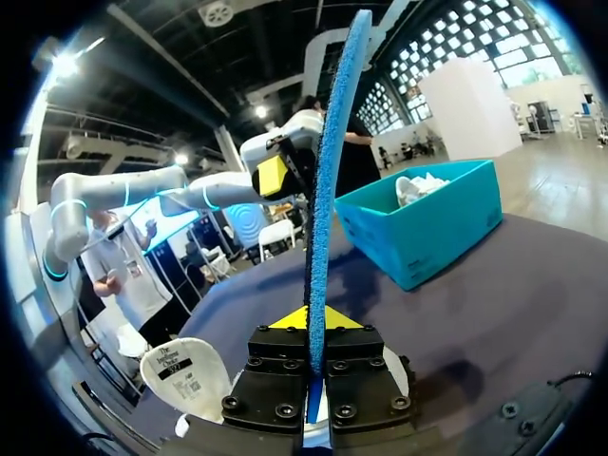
How far apart, point to point, are the insole at (x=327, y=171) and point (x=210, y=256)? In centimetres, please. Tell me briefly. 399.0 cm
How far is the insole at (x=327, y=171) from me, looking through this camera? In centimetres, please. Answer in a sentence. That's 6.6 cm.
Tell me the distance from the viewpoint to point (x=210, y=256). In centimetres, please. Tell me briefly. Roughly 345.0 cm from the viewpoint.
Please compute the straight-line distance between point (x=473, y=184) and point (x=174, y=150). In centimetres, please. Answer in a sentence. It's about 778.8 cm.
am i right that point (x=428, y=389) is further from camera than point (x=473, y=184) no
Based on this photo, what's the distance between point (x=407, y=255) and point (x=302, y=300)? In centimetres, please. Answer in a sentence. It comes to 24.8 cm.
